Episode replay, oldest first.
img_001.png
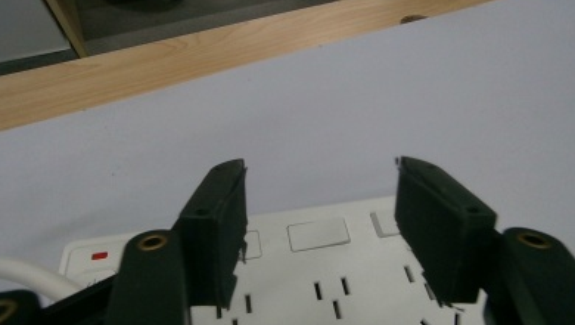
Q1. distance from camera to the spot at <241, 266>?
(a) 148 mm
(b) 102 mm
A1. a

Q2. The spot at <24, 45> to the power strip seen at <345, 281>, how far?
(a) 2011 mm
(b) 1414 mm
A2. b

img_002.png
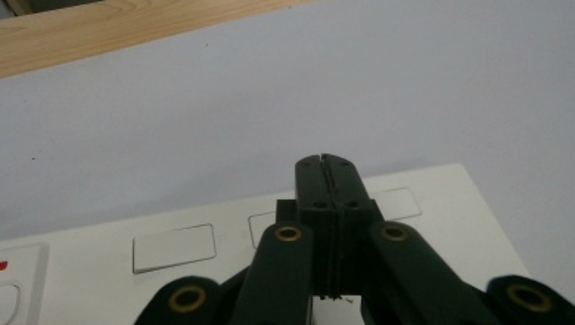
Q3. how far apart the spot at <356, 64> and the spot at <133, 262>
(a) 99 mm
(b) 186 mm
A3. b

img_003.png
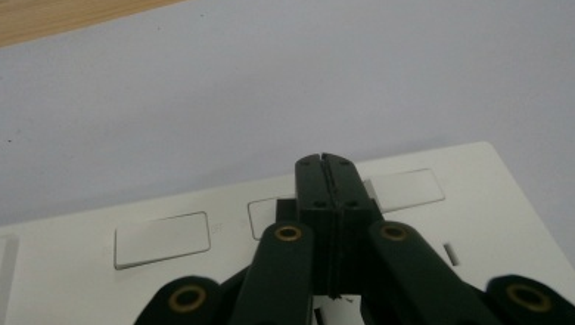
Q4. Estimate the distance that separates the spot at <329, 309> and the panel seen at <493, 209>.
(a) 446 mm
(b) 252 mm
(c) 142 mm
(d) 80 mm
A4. d

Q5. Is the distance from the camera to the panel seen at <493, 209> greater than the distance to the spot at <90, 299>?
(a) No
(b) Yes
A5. b

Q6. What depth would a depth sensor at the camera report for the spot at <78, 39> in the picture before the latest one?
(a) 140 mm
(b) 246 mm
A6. b

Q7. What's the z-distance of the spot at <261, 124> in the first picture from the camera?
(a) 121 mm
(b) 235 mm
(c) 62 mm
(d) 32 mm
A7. b

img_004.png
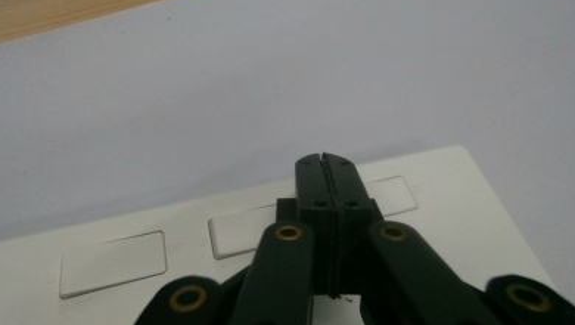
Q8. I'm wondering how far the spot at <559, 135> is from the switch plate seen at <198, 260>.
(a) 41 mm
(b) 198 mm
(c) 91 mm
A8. b

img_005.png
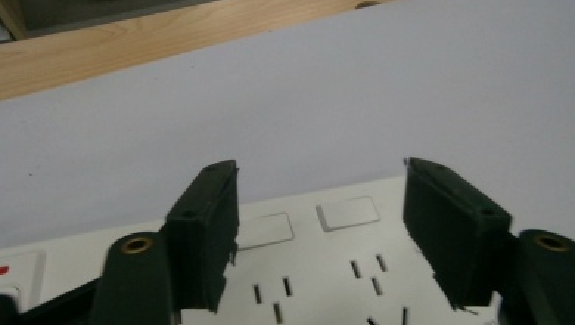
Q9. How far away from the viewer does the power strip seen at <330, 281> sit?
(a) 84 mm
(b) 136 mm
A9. b

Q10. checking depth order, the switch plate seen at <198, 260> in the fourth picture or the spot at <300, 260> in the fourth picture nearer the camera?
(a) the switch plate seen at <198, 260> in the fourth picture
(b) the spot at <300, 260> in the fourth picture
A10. b

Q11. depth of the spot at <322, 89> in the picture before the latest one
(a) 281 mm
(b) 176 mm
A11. b

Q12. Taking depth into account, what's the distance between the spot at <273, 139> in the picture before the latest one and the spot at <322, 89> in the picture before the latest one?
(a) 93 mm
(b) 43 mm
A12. b

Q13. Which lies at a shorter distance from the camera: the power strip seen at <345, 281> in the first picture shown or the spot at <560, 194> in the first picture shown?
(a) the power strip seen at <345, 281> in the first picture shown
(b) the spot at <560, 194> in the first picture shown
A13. a

